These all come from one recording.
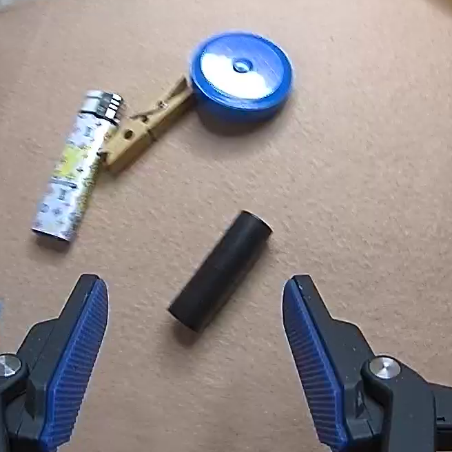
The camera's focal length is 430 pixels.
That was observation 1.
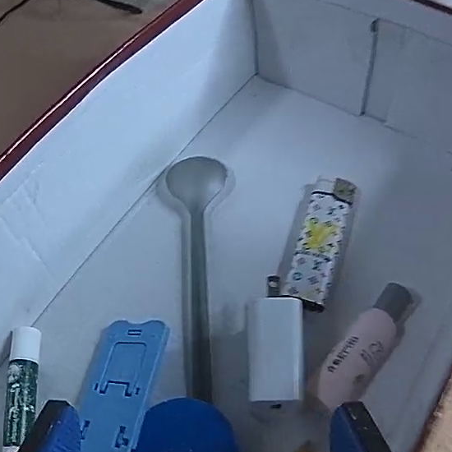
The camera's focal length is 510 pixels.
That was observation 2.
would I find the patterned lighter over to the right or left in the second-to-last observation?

left

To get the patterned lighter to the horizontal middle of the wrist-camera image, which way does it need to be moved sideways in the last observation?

left

